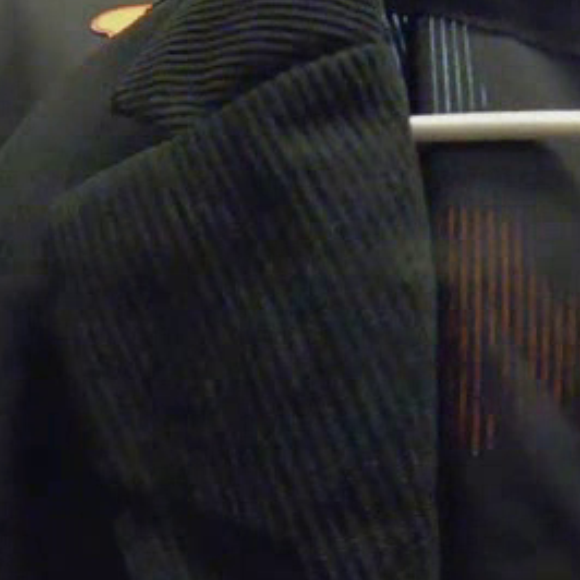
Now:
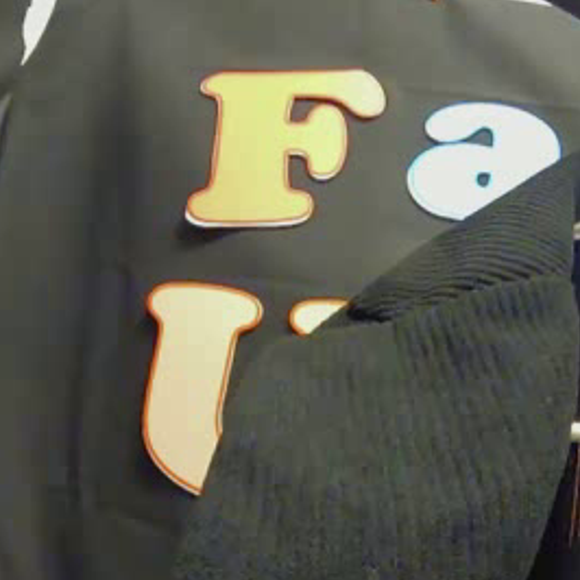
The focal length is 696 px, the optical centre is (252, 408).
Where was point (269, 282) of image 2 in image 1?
hidden
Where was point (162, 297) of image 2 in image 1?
hidden
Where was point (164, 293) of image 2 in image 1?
hidden
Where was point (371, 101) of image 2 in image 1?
hidden
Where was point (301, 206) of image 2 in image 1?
hidden
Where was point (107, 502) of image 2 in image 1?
hidden
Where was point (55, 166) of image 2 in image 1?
out of view
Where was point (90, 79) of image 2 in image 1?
out of view
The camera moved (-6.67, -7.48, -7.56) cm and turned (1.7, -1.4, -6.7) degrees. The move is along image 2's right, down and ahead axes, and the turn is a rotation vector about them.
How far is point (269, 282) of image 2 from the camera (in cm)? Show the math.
Same point in image 1: hidden, so can't triangulate
Estimated depth ~ 91.8 cm
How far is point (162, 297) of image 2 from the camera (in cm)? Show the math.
Same point in image 1: hidden, so can't triangulate
Estimated depth ~ 94.9 cm
